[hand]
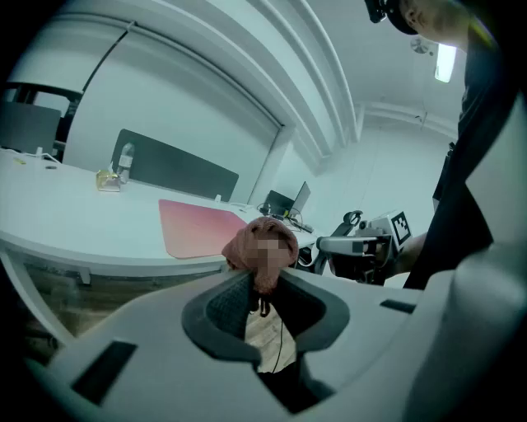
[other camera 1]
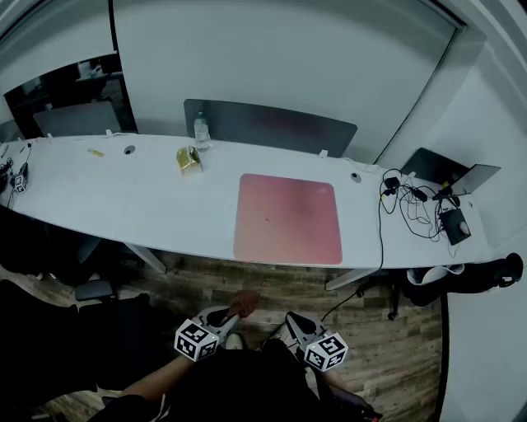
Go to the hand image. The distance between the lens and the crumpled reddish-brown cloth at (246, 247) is 10.2 centimeters.
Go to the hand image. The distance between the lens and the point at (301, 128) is 132.5 centimeters.
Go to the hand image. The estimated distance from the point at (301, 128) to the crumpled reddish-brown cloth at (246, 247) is 167.6 centimeters.
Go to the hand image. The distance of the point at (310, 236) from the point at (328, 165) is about 152.4 centimeters.
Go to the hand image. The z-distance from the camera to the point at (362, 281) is 18.3 centimeters.
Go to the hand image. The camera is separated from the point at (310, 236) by 111.1 centimeters.
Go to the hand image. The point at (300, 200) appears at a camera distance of 137.1 centimeters.
